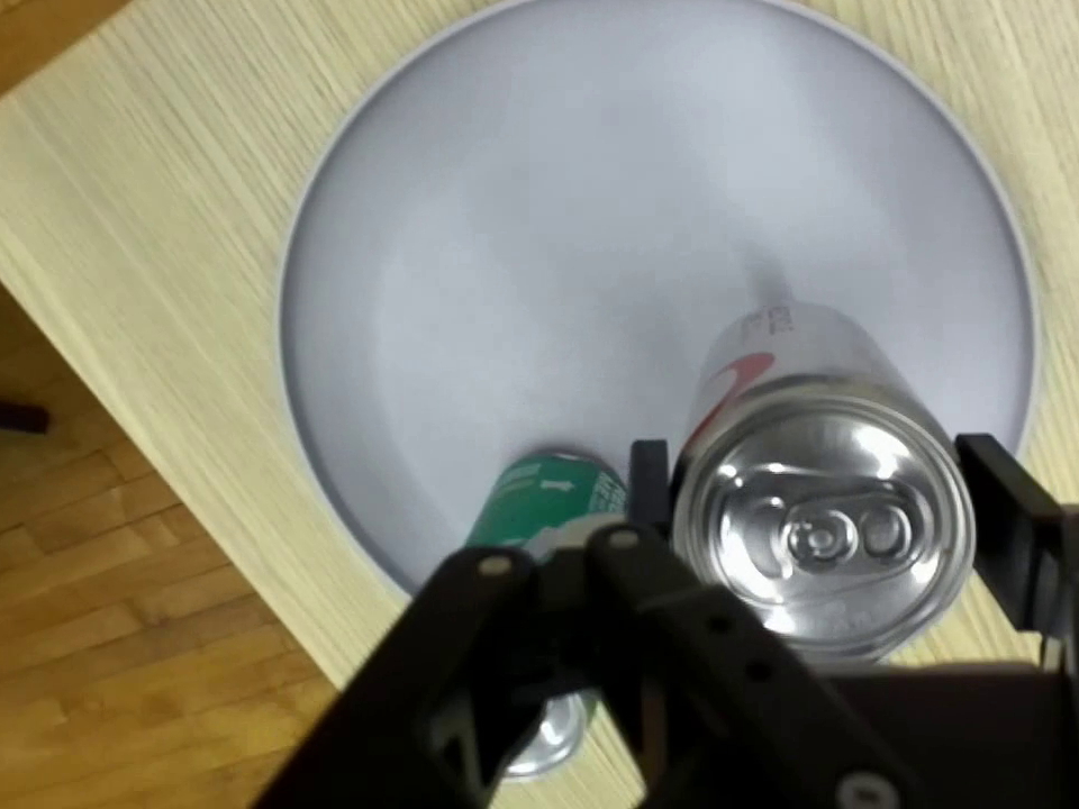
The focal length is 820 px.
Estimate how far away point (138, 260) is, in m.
0.298
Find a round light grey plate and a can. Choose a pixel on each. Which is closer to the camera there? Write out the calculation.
Round light grey plate: at (627, 166), depth ≈ 26.8 cm
Can: at (822, 496), depth ≈ 14.8 cm
Depths: 14.8 < 26.8
Closer to the camera: can
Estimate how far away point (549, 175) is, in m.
0.271
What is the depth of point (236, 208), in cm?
28.7
